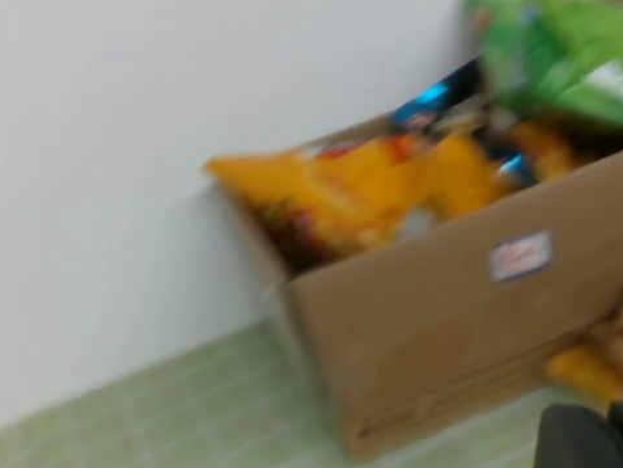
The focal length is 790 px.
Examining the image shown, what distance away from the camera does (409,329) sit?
48.7cm

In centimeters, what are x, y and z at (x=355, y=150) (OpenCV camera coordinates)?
(3.0, -5.7, 54.5)

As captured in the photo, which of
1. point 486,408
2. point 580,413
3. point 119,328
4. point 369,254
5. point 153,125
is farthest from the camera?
point 119,328

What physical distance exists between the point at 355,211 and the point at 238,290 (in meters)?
0.213

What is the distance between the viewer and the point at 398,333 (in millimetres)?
485

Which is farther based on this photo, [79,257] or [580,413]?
[79,257]

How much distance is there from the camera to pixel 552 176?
537mm

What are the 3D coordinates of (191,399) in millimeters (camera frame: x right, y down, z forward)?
(-99, 136, 645)

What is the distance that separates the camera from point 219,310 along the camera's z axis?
70.2 centimetres

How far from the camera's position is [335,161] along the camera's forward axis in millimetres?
540

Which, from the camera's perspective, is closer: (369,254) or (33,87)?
(369,254)

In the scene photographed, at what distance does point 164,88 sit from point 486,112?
24.0 centimetres

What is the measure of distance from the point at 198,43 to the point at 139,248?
0.571 feet

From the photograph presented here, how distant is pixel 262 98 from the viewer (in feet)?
2.050

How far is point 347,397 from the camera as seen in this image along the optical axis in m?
0.496

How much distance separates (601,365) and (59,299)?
41.7 centimetres

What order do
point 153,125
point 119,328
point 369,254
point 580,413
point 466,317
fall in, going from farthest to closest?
point 119,328
point 153,125
point 466,317
point 369,254
point 580,413

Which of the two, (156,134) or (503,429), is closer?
(503,429)

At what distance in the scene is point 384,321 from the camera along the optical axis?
477 millimetres

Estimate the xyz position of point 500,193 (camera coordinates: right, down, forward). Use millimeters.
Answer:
(118, -25, 500)

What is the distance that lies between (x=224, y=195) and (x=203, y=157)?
2.05 inches

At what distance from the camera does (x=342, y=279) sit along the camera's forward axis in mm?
451

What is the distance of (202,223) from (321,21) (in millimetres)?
188
